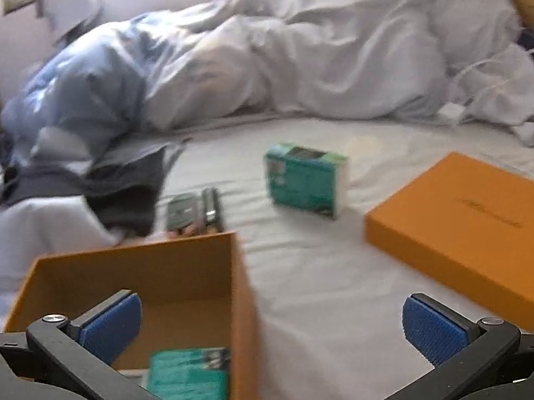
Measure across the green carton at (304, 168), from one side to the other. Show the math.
Physical size: about 11.1 cm
Opposite edges: (297, 209), (309, 147)
Size in pixels = sqrt((309 - 297)^2 + (209 - 147)^2) = 63 px
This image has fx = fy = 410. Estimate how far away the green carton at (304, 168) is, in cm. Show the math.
Depth = focal length * physical size / size in pixels = 410 * 11.1 / 63 = 72.2 cm
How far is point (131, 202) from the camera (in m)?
0.74
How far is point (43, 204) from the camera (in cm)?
65.9
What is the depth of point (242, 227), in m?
0.69
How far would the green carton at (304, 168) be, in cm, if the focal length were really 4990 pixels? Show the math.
Depth = focal length * physical size / size in pixels = 4990 * 11.1 / 63 = 879.2 cm
